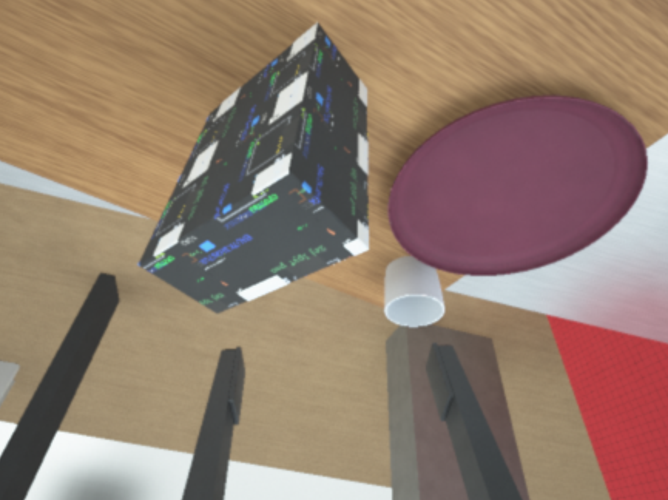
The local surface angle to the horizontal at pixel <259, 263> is 0°.
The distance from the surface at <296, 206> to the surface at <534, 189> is 11.0 inches.
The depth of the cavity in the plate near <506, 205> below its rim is 0.6 inches.
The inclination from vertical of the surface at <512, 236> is 90°.
